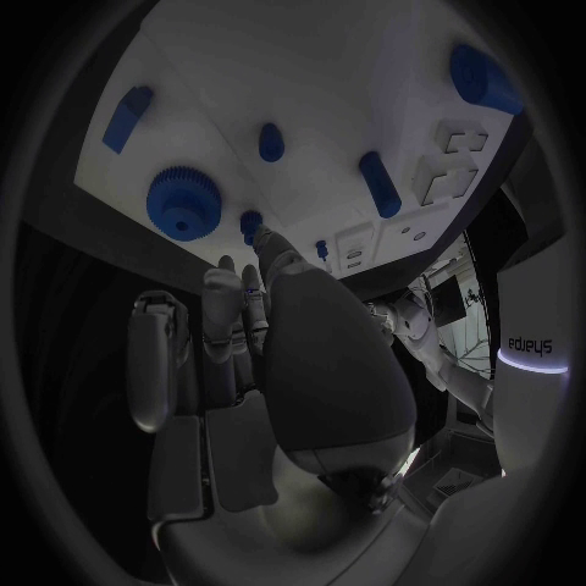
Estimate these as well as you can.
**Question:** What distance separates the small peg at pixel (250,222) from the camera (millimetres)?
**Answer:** 142 millimetres

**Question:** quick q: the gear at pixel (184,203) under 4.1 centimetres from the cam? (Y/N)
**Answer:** N

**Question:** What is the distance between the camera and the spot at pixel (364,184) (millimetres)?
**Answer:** 116 millimetres

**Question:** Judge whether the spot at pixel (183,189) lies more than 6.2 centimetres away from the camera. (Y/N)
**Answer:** Y

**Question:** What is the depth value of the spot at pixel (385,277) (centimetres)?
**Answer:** 42.3 centimetres

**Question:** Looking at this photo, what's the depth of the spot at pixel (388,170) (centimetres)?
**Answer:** 10.4 centimetres

